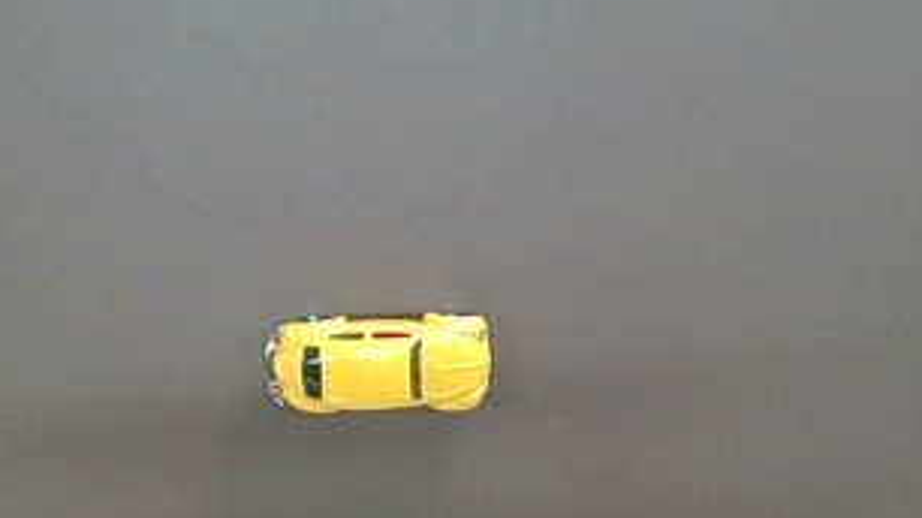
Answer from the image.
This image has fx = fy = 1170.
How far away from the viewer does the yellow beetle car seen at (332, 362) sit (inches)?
22

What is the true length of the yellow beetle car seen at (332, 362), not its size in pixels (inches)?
4

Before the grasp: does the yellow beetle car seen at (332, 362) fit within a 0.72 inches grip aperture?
no

